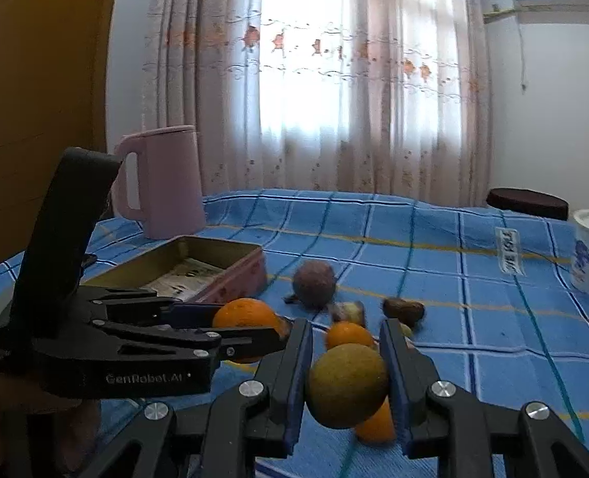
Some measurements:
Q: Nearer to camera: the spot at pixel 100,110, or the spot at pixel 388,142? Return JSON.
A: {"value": "spot at pixel 100,110"}
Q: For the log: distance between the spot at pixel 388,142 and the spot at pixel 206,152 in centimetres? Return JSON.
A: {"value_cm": 97}
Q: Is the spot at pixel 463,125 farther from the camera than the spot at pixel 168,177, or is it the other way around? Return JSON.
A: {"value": "spot at pixel 463,125"}
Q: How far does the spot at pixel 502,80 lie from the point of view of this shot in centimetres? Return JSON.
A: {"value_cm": 193}
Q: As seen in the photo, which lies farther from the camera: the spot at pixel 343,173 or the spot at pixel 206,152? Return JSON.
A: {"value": "spot at pixel 343,173"}
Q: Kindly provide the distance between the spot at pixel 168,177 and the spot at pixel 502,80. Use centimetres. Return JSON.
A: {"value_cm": 261}
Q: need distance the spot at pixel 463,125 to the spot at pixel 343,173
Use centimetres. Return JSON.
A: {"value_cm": 111}
